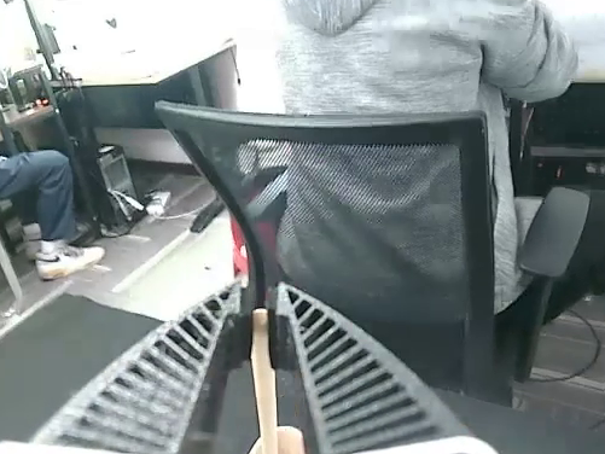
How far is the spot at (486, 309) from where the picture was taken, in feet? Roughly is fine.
2

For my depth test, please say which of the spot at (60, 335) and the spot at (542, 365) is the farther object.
spot at (542, 365)

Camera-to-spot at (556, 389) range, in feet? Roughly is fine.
4

